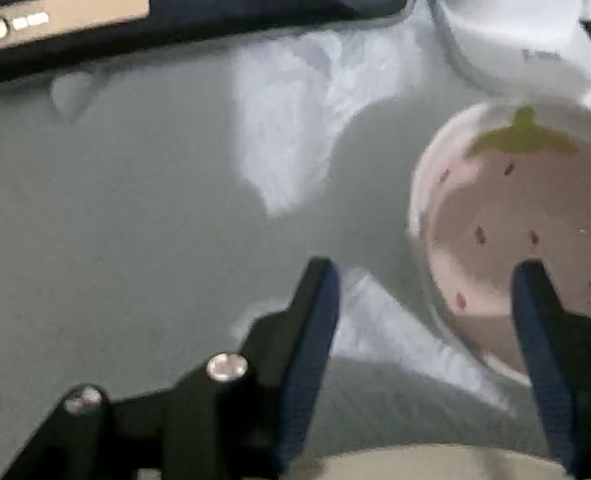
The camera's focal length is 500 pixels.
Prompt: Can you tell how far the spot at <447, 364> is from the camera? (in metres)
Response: 0.184 m

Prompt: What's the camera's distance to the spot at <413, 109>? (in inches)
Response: 9.5 in

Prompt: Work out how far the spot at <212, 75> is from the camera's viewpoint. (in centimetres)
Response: 24.4 cm

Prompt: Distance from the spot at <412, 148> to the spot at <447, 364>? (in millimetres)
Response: 104 mm

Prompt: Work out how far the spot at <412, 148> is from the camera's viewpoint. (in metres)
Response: 0.231 m

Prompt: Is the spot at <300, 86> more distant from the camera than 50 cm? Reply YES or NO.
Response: NO

